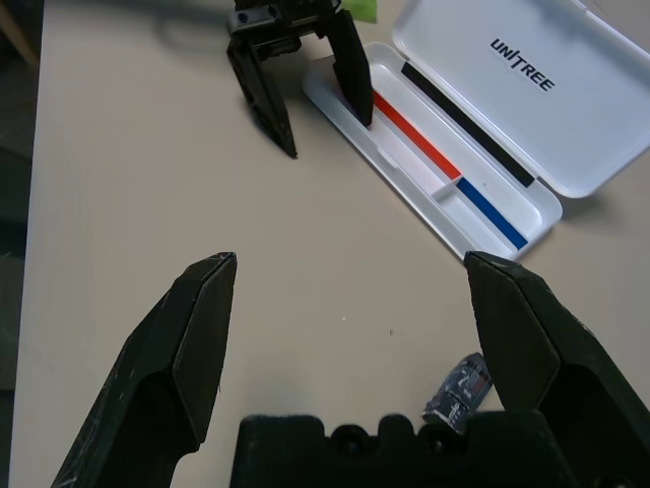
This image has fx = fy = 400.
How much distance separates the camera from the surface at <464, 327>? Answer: 8.8 inches
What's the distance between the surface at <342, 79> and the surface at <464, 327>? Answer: 7.4 inches
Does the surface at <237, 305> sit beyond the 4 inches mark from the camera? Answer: Yes
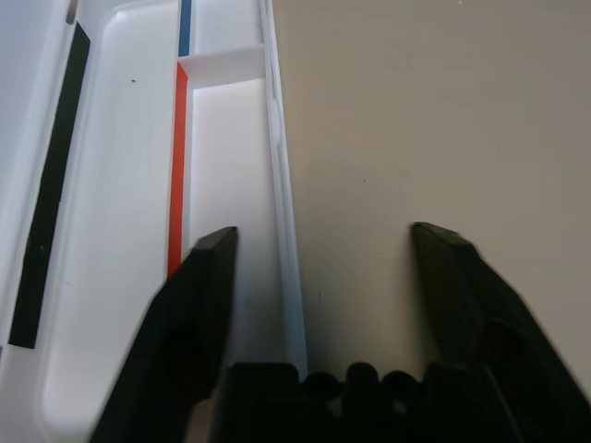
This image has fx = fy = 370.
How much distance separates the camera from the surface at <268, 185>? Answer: 5.2 inches
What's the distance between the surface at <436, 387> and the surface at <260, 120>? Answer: 4.5 inches
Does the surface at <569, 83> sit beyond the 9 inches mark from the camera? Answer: No
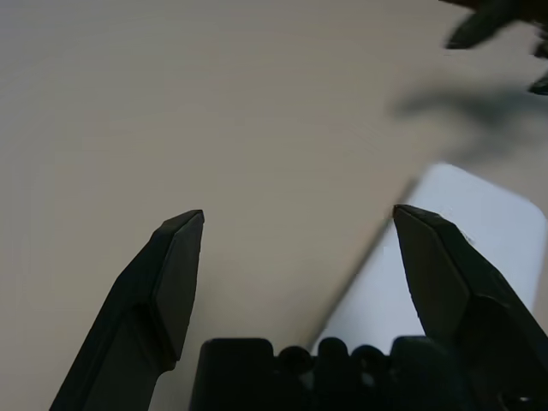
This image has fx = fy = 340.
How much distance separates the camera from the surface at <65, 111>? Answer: 11.9 inches
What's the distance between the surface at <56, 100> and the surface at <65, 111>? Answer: 0.8 inches
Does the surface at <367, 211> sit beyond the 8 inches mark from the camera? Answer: Yes
